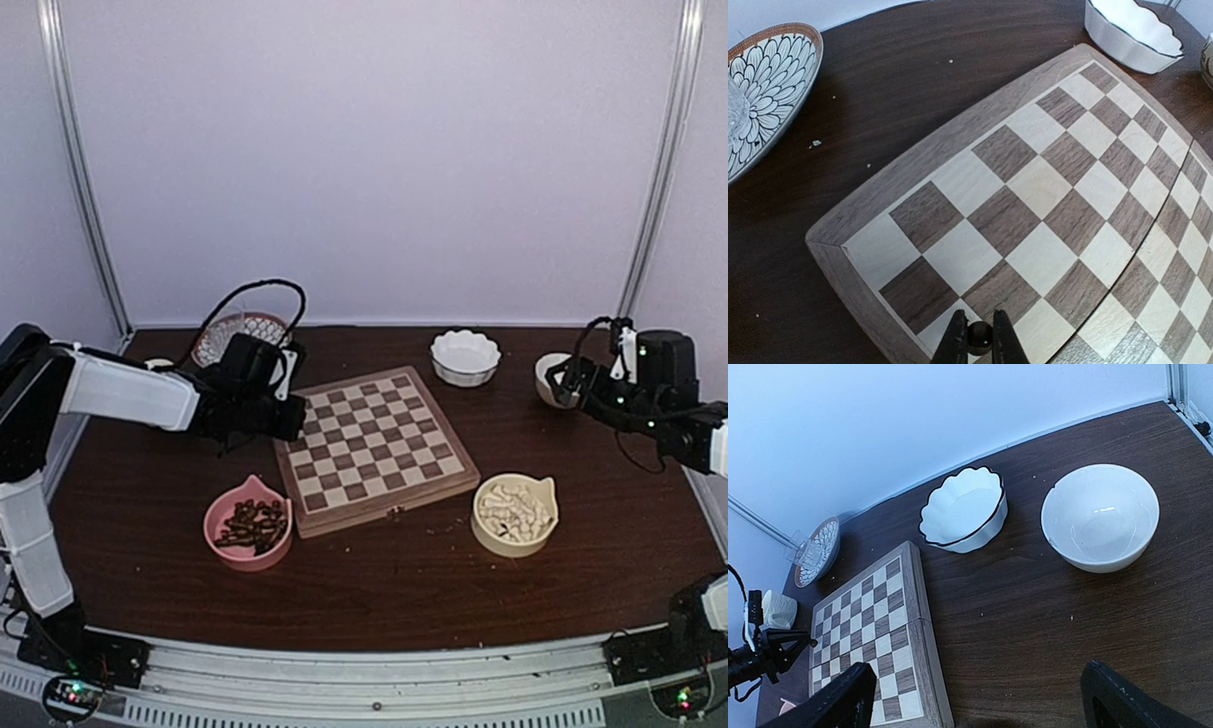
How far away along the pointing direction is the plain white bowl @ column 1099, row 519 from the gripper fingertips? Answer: 7.3 inches
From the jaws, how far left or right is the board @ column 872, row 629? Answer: left by 6.0 inches
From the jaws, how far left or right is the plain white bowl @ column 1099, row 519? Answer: right by 5.3 inches
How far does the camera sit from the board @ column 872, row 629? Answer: 13.5 inches
